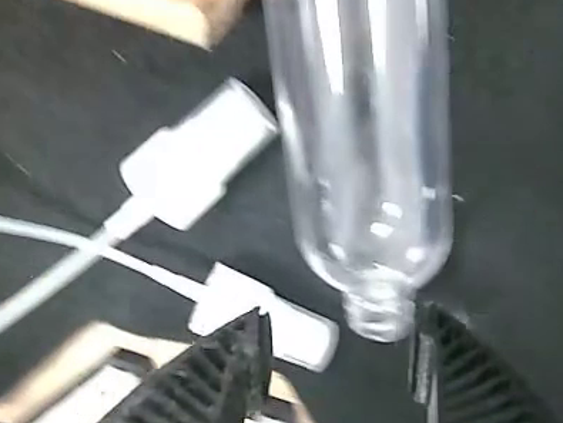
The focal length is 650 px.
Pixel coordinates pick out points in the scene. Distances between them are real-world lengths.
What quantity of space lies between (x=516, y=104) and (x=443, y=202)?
1.35 inches

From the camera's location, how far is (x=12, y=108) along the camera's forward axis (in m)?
0.20

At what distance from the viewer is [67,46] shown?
189mm

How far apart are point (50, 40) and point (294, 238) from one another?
0.09 metres

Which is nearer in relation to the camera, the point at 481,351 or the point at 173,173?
the point at 481,351

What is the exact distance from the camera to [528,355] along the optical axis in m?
0.21

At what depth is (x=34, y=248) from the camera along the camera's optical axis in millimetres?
212

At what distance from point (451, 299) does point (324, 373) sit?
0.05 meters

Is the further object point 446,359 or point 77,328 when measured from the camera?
point 77,328

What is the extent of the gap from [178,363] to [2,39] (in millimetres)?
122

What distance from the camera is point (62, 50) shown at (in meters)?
0.19

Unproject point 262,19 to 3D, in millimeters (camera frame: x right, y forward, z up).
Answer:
(-5, 179, 52)

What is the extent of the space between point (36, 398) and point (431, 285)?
145 millimetres

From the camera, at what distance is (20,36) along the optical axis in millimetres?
189

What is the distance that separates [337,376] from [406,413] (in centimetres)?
2.9

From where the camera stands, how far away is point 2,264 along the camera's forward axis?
21.5 cm

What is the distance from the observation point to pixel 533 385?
21.6cm

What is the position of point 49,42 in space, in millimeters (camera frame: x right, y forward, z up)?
(-64, 189, 47)

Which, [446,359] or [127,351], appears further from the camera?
[127,351]

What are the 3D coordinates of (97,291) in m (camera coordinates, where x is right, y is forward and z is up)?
(-0.060, 0.215, -0.026)

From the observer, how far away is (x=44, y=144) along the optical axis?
0.20 metres
